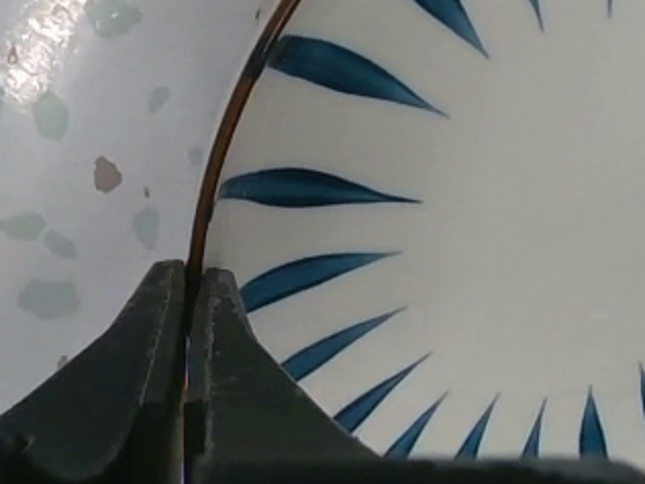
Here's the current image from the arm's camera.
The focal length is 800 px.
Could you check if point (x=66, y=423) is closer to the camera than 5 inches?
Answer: yep
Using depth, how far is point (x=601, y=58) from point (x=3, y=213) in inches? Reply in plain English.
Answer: That's roughly 6.7 inches.
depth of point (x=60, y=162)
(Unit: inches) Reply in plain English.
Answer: Point (x=60, y=162) sits about 8.9 inches away.
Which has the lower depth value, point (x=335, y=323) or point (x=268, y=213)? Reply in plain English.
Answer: Point (x=268, y=213) is closer.
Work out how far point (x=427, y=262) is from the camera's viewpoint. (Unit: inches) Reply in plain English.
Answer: Depth: 8.0 inches.
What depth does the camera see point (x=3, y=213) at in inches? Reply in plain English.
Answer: Somewhere near 9.1 inches.
